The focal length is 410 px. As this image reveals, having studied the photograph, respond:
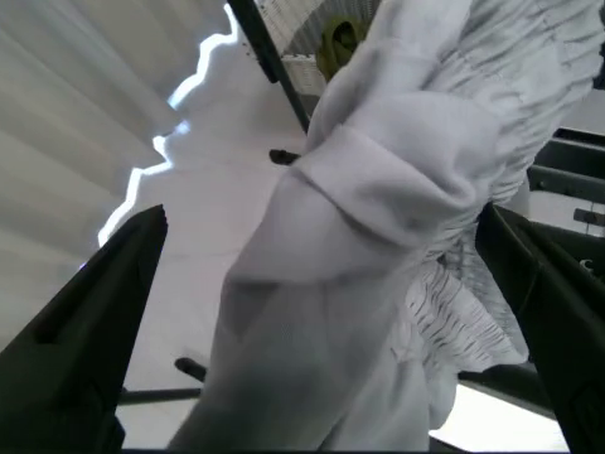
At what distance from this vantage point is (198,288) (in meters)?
1.29

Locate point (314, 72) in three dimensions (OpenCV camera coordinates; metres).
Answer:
(0.025, -0.335, 0.893)

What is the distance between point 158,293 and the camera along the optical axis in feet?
4.31

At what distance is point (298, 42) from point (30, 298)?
1131 millimetres

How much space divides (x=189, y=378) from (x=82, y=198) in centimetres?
68.2

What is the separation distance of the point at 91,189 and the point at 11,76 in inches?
16.33

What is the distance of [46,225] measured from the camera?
48.25 inches

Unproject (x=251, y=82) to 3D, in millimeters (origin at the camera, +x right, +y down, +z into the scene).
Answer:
(-192, -538, 1527)

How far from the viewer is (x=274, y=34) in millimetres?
1094

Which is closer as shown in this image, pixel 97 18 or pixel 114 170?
pixel 97 18

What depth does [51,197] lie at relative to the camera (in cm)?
122.7

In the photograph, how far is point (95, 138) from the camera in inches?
51.14

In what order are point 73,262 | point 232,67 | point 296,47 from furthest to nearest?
1. point 232,67
2. point 73,262
3. point 296,47

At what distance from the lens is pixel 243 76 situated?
1.55 metres

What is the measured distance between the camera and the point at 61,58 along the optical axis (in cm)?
112.0

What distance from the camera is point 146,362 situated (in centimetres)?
124.3

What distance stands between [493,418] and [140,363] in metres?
1.15

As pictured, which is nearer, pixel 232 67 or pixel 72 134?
pixel 72 134

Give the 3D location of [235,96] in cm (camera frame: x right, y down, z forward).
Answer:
(-25.4, -48.7, 152.6)

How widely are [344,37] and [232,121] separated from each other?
77.9 cm

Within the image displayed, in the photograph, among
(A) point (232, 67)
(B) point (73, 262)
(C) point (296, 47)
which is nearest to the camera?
(C) point (296, 47)

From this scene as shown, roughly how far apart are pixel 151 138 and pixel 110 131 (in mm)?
176
